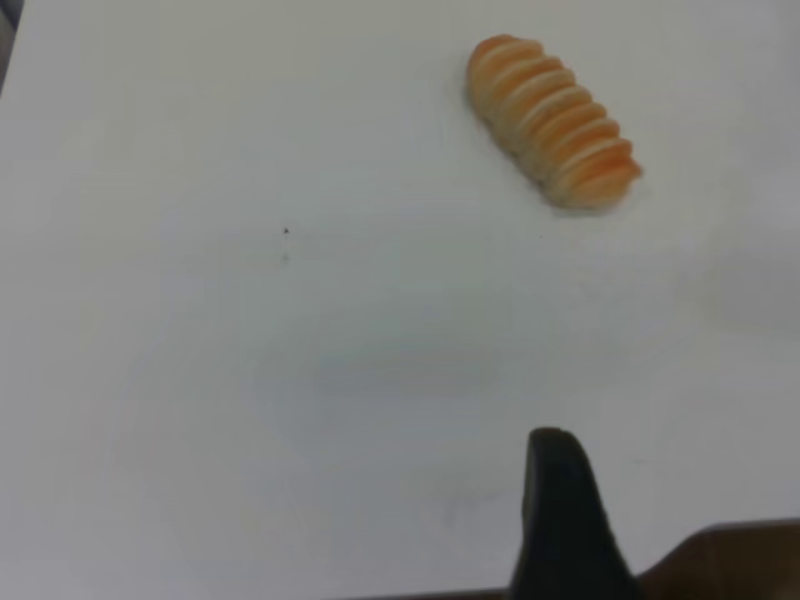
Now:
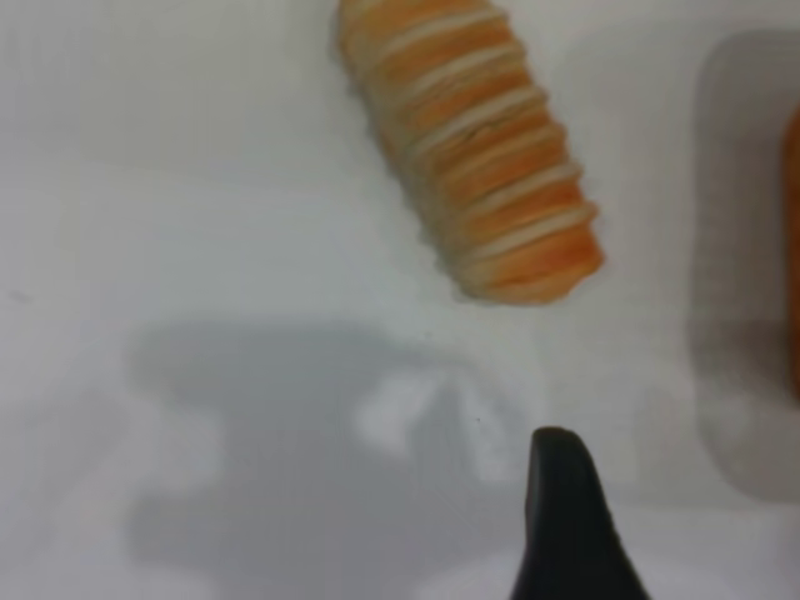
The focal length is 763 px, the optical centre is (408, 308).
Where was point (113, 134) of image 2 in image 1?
[355, 165]
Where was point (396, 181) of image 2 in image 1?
[511, 166]
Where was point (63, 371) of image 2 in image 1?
[345, 274]
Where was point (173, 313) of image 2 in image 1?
[398, 241]
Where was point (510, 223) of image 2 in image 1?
[577, 148]
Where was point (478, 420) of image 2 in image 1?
[582, 276]
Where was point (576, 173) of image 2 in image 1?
[614, 124]
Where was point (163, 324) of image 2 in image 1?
[393, 247]
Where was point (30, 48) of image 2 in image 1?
[309, 133]
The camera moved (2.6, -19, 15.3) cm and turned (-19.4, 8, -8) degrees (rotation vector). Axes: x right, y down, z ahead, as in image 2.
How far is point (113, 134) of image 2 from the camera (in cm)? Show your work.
Match in image 1: (355, 165)
Lens distortion: small
Corrected for the turn = (355, 165) rotated by (19.4, -8, 8) degrees = (274, -154)
Disparity in y = -154 − 134 = -288 px
Pixels from centre = -154 − 308 = -462 px
Depth = (focal length × move down − pixels from centre × move ahead) / disparity = (763 × (-19) − (-462) × 15.3) / (-288) = (-14497 − (-7068.6)) / (-288) = -7428.4 / (-288) = 25.8 cm
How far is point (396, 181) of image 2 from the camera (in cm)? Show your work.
Match in image 1: (511, 166)
Lens distortion: small
Corrected for the turn = (511, 166) rotated by (19.4, -8, 8) degrees = (450, -116)
Disparity in y = -116 − 181 = -297 px
Pixels from centre = -116 − 308 = -424 px
Depth = (focal length × move down − pixels from centre × move ahead) / disparity = (763 × (-19) − (-424) × 15.3) / (-297) = (-14497 − (-6487.2)) / (-297) = -8009.8 / (-297) = 27.0 cm
